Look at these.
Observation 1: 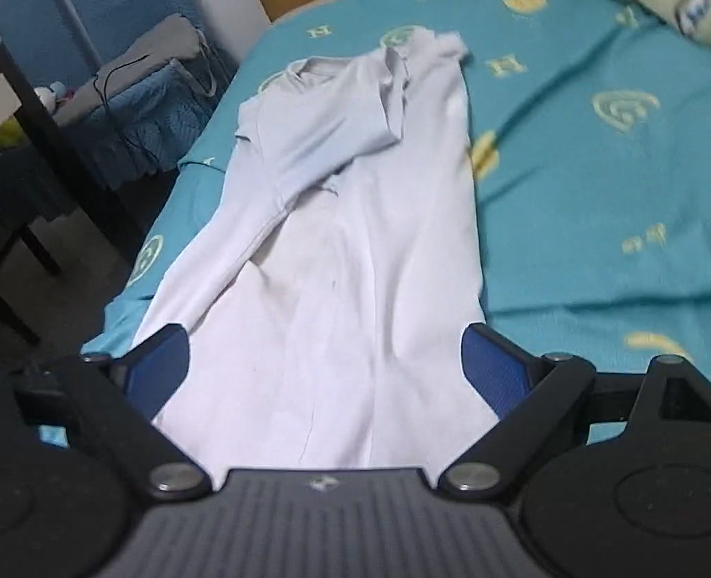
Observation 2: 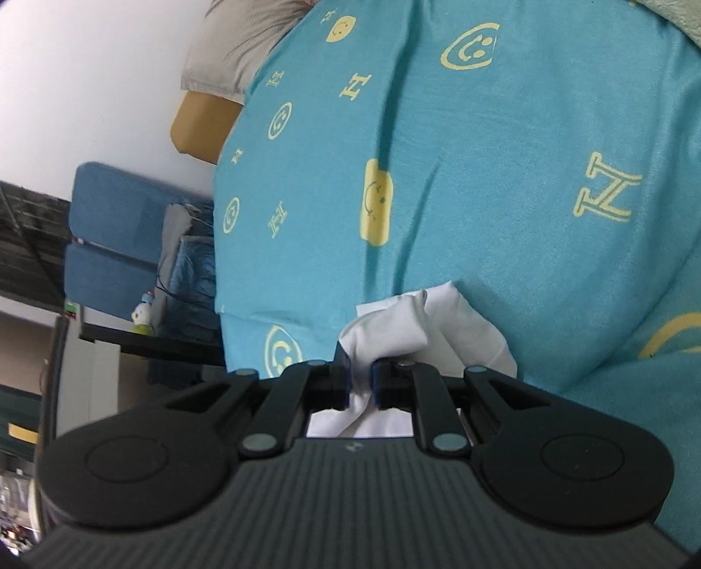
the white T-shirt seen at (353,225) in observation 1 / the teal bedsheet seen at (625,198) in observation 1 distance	22 centimeters
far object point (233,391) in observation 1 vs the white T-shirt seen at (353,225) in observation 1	the white T-shirt seen at (353,225) in observation 1
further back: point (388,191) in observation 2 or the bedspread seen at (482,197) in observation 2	point (388,191) in observation 2
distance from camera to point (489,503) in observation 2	4 centimeters
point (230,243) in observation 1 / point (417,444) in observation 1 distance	26 centimeters
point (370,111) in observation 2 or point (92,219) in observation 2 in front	point (370,111) in observation 2
